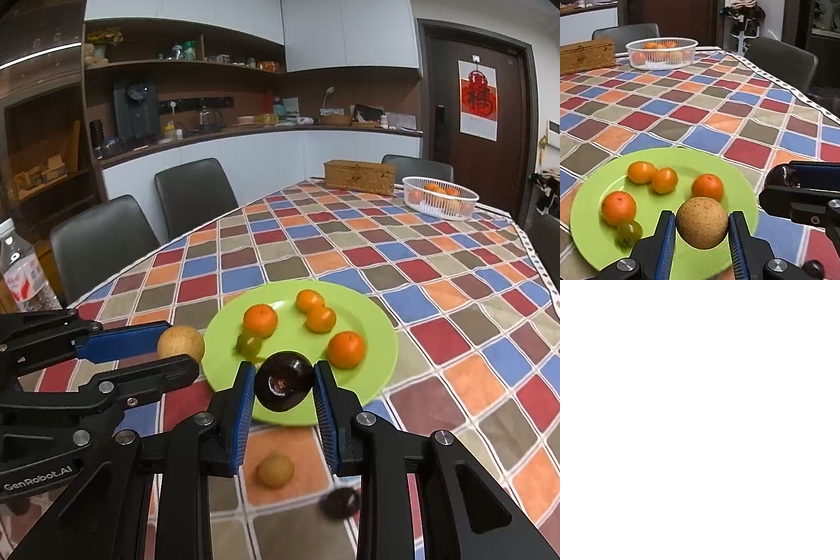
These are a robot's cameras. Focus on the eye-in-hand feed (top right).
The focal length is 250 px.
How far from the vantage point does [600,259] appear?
21.0cm

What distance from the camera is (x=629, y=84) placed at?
0.69 m

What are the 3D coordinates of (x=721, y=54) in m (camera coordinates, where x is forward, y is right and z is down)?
(1.043, 0.091, -0.372)

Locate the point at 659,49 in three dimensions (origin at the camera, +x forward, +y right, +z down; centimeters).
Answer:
(74.8, -12.5, -28.4)

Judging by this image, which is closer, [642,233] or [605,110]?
[642,233]

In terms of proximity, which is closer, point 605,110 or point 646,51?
point 605,110

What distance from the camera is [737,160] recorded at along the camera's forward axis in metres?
0.39

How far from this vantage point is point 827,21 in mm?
2354

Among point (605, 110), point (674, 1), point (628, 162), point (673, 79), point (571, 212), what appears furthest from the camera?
point (674, 1)

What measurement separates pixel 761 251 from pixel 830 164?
85mm

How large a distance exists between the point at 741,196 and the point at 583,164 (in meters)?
0.25

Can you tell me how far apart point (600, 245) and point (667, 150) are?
0.18 m

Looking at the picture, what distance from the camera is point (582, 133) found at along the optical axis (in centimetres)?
45.0

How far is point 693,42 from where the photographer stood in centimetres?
88.5

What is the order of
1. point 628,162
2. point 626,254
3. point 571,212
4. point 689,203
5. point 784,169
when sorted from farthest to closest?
point 628,162 > point 571,212 > point 626,254 > point 784,169 > point 689,203

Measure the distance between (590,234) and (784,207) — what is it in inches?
8.11

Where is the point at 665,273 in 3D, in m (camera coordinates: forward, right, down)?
(0.084, -0.013, 0.049)

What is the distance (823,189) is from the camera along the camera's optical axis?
144 mm

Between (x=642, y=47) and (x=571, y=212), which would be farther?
(x=642, y=47)

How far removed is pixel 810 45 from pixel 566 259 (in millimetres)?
2214

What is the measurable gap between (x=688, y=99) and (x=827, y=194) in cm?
50.1

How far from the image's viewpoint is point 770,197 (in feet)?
0.44

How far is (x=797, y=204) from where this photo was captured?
12.3cm
